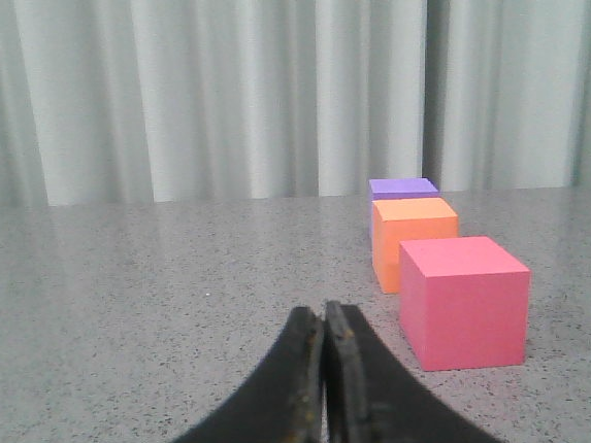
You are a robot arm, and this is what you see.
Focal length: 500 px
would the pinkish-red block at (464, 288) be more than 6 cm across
yes

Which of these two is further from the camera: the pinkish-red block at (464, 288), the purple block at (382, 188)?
the purple block

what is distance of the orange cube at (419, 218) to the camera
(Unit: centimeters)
The camera is 38.3 cm from the orange cube at (419, 218).

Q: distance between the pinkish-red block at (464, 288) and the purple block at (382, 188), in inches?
Close to 8.7 in.

